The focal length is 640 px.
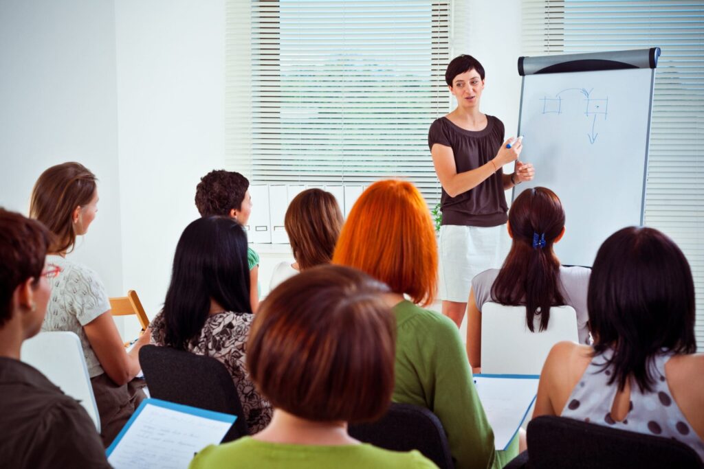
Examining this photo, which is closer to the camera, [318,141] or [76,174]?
[76,174]

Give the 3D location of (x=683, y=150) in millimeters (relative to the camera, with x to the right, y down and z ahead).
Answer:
(2256, -572, 4352)

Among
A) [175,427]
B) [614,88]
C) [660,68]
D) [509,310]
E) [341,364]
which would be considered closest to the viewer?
[341,364]

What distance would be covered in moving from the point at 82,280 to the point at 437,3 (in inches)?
131

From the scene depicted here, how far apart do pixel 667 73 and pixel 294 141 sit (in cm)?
262

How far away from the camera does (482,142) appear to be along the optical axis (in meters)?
3.69

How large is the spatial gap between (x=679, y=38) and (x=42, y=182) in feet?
13.4

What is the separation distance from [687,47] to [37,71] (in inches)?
166

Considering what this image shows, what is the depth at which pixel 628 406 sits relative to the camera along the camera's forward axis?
131 centimetres

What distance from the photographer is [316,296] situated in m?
0.78

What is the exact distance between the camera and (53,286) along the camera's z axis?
2016mm

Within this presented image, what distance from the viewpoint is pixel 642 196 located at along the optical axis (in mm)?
3598

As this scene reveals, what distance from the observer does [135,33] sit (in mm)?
4648

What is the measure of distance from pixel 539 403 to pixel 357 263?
0.53 meters

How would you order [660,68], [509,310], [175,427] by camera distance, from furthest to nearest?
[660,68] → [509,310] → [175,427]

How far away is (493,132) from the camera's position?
3.74m

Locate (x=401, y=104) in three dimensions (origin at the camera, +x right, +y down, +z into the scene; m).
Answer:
(0.35, -0.93, 4.56)

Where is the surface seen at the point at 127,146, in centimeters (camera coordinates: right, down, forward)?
(-165, -65, 469)

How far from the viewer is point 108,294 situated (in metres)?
4.60

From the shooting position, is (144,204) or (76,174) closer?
(76,174)

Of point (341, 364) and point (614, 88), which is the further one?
point (614, 88)

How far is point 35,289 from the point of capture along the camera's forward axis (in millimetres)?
1085

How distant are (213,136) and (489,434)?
11.9 feet
